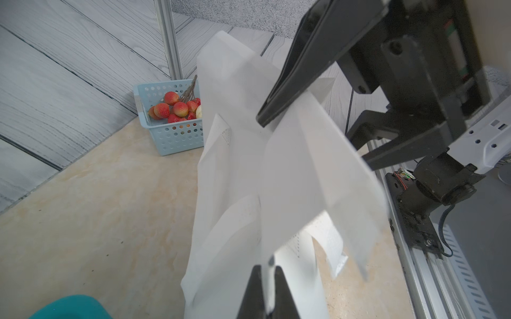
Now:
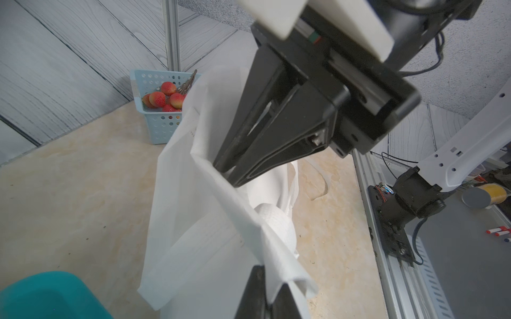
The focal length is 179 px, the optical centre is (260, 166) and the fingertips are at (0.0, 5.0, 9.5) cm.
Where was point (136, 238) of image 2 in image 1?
[151, 251]
